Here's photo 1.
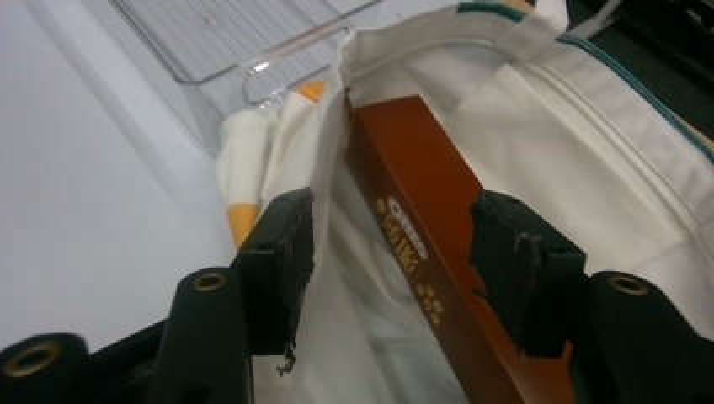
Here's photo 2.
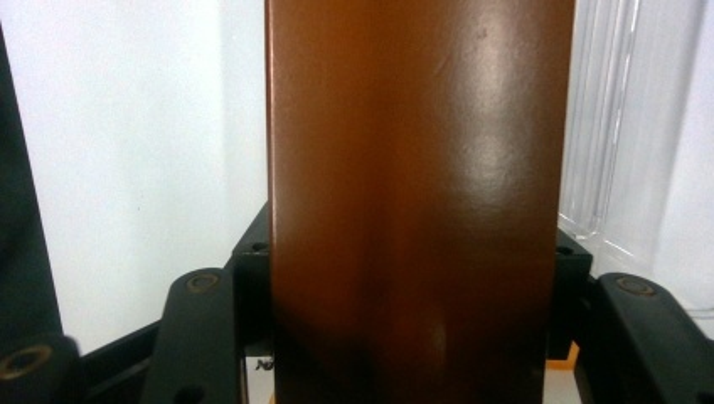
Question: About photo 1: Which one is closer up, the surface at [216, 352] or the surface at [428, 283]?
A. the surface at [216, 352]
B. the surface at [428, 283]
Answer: A

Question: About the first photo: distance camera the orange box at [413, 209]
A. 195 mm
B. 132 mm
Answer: A

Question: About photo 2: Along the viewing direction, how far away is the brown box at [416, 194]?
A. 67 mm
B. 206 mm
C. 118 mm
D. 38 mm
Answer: A

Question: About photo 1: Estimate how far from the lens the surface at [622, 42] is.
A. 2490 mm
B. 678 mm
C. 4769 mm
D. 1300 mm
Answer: D

